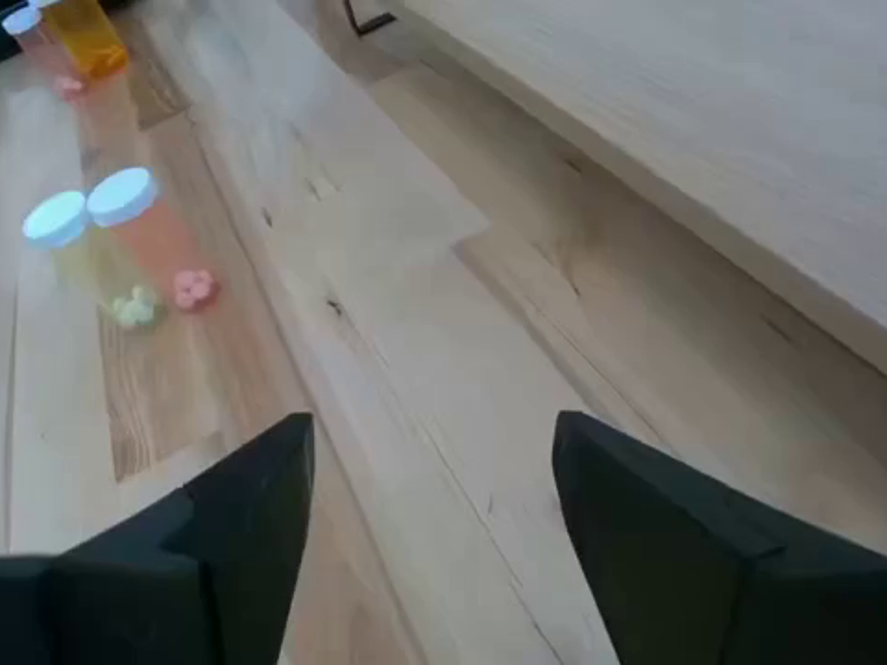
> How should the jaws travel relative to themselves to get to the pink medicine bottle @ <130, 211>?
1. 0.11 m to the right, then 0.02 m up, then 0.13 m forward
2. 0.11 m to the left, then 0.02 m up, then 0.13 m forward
2. 0.11 m to the left, then 0.02 m up, then 0.13 m forward
